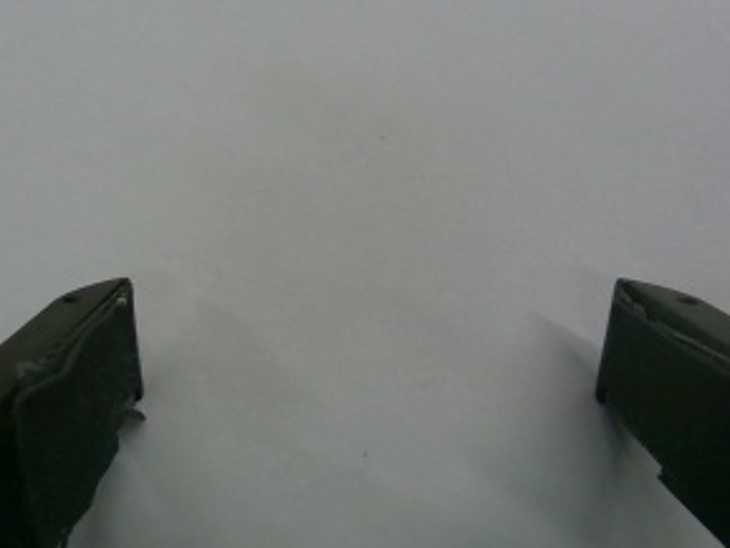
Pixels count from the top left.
The spot at pixel (107, 71) sits 0.134m from the camera.
Relative to the camera, the spot at pixel (208, 94) sits at a depth of 0.132m.
The estimated depth of the spot at pixel (415, 157) from the camera is 0.127m.
Of the spot at pixel (279, 271) and the spot at pixel (698, 354), the camera is farther from the spot at pixel (279, 271).
